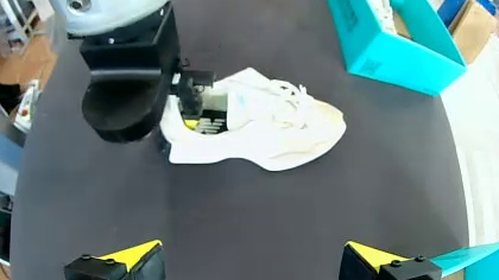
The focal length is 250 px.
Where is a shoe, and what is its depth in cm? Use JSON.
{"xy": [265, 121], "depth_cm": 30.9}
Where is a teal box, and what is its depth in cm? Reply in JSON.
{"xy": [423, 64], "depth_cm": 43.5}
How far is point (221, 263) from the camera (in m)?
0.334
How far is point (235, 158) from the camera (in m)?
0.391
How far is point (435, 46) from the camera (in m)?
0.517
